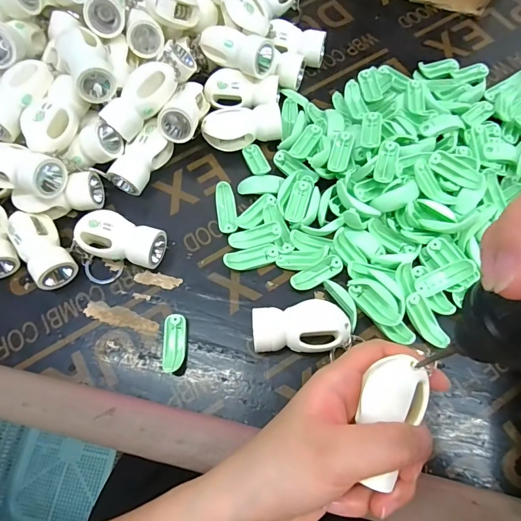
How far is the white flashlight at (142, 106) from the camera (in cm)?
30.5
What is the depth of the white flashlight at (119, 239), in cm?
29.5
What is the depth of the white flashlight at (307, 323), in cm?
27.1
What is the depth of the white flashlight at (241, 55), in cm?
32.8
